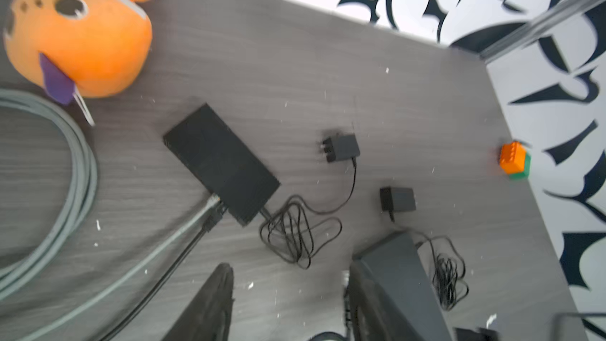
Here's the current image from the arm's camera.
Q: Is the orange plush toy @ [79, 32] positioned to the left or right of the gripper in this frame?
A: Looks like left.
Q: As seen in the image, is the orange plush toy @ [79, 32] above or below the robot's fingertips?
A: In the image, the orange plush toy @ [79, 32] is above the robot's fingertips.
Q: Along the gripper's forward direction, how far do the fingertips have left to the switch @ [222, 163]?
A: The switch @ [222, 163]: 0.193 m.
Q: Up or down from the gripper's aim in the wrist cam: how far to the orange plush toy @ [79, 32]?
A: 0.073 m up in the tool frame.
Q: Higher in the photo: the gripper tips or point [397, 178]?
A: In the photo, point [397, 178] appears higher than the gripper tips.
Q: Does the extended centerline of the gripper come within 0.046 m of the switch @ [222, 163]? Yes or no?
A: no
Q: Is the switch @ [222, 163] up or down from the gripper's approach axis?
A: You'd move down.
